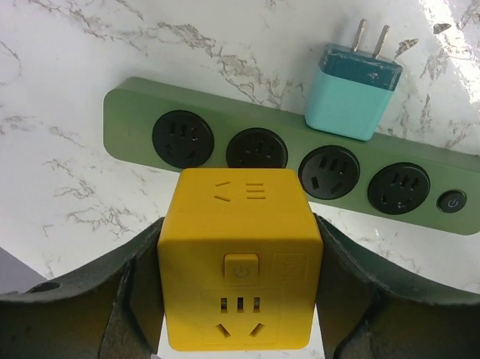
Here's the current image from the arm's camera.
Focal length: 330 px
[request] Jaw opening for the yellow cube plug at (240, 246)?
[reply] 0.055 m
[request] Which sits closer to the camera, the yellow cube plug at (240, 246) or the green power strip, in this frame?
[reply] The yellow cube plug
[request] Along the viewing direction, how far away is the teal plug at (355, 83)?
[reply] 0.173 m
